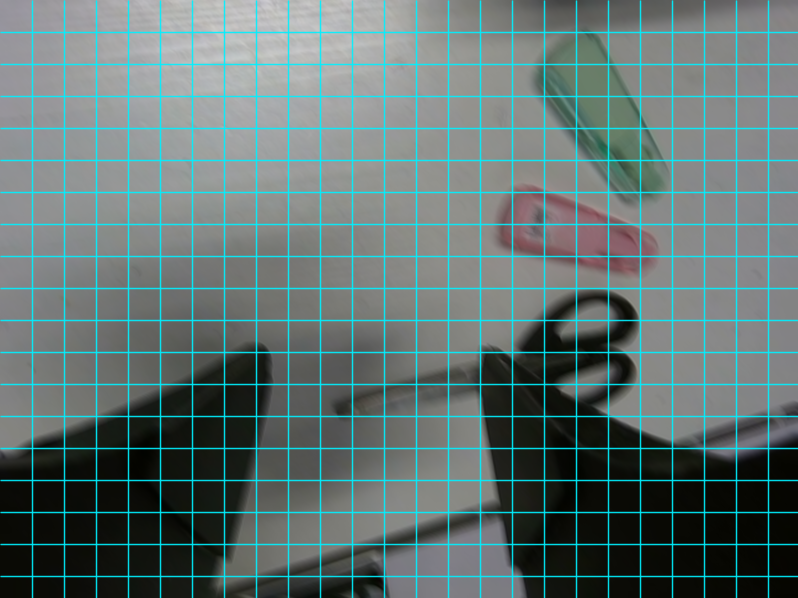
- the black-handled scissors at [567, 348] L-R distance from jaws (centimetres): right by 9.4
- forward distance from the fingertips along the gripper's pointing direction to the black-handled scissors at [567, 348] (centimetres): 5.6
